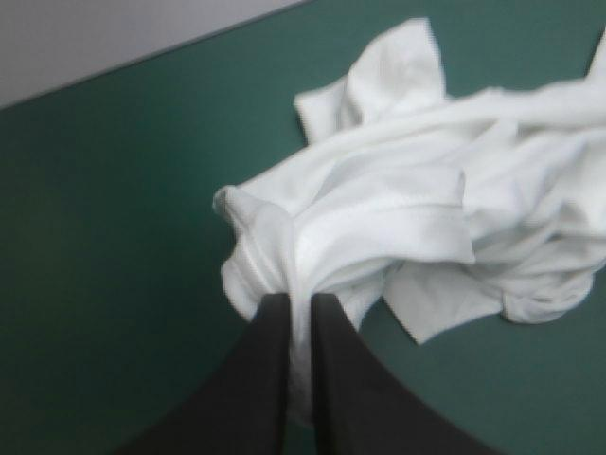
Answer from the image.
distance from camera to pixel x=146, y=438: 0.061 m
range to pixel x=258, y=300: 0.125 m
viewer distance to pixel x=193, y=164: 0.352 m
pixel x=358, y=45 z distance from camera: 0.376 m
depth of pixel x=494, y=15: 0.379 m
